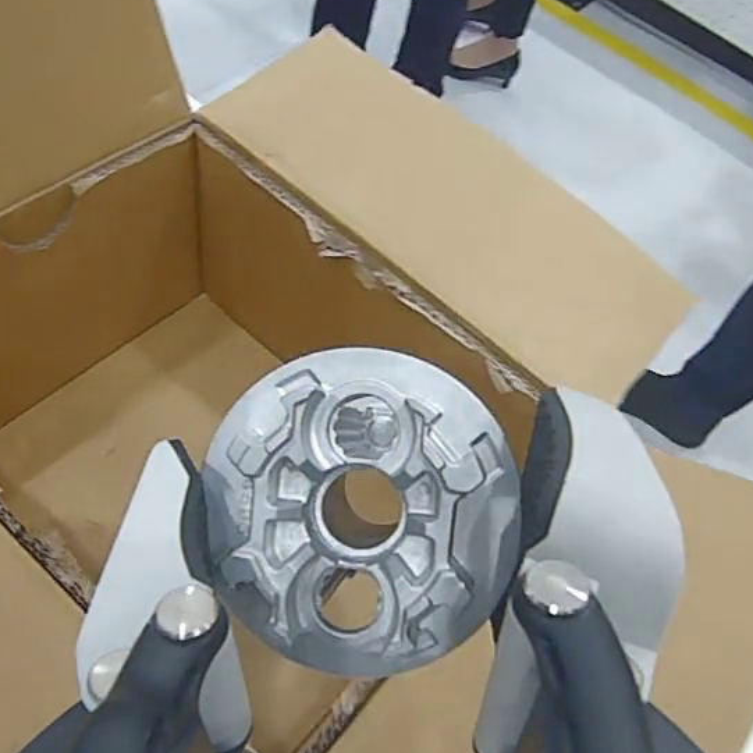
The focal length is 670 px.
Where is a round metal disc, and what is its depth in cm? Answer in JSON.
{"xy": [280, 512], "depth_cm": 11.8}
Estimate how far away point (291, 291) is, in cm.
44.6
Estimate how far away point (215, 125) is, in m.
0.395
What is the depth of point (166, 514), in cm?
10.3
